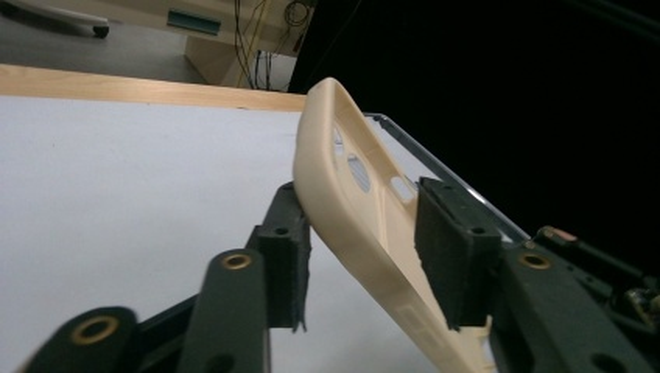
### How far is pixel [242, 238] away from the case located at [351, 210]? Answer in cm. No need to be exact.
21 centimeters

### Which sits in front relative to the camera, the case located at [351, 210] or pixel [27, 252]?
the case located at [351, 210]

### What is the distance between pixel [369, 80] and pixel [340, 237], measured point to point? Answer in cm. No need to be exact.
135 centimeters

### what depth is pixel [369, 80] at
Answer in cm. No need to be exact.
136 centimeters

### Estimate the camera's range to pixel [340, 237]. Answer in cm. No need to be exact.
9 centimeters

### For this image, determine the depth of pixel [83, 310]. Answer in cm. No need to be exact.
19 centimeters

